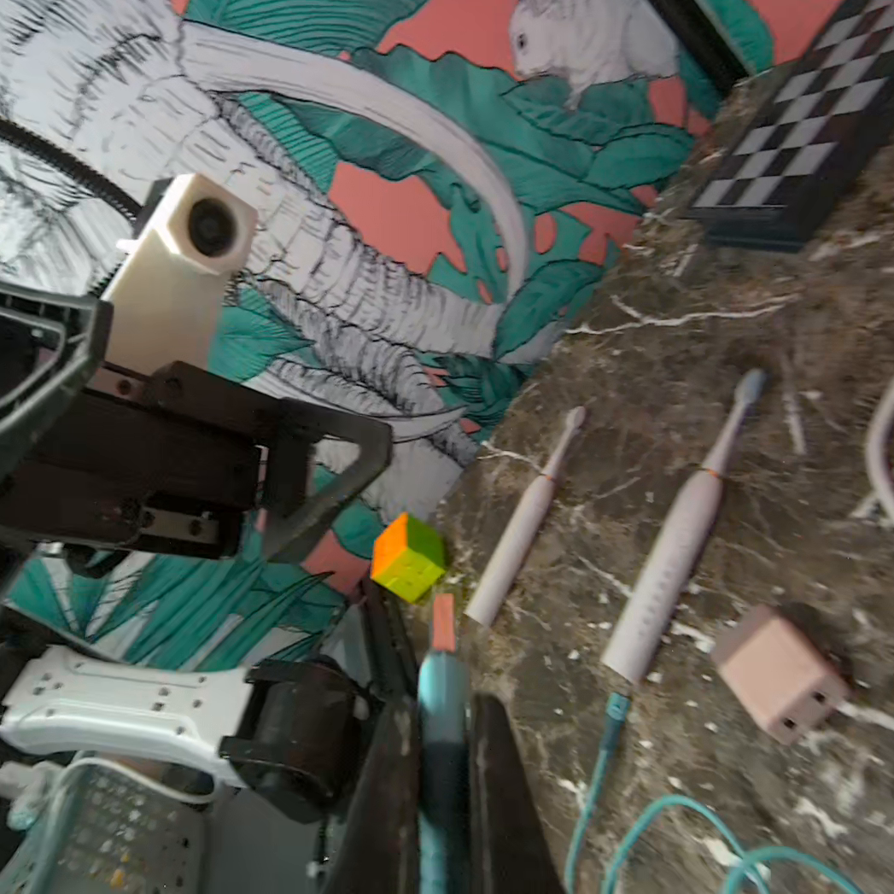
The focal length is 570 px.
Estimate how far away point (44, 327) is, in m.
0.146
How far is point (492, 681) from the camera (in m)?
0.458
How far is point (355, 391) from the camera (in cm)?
70.7
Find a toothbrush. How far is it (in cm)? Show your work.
Pixel: (690, 518)
Edge pixels: (619, 673), (760, 370)
Size in pixels = sqrt((760 - 619)**2 + (673 - 370)**2) = 334 px
True size ~ 20.8 cm
Depth = focal length * true size / size in pixels = 570 * 20.8 / 334 = 35.5 cm
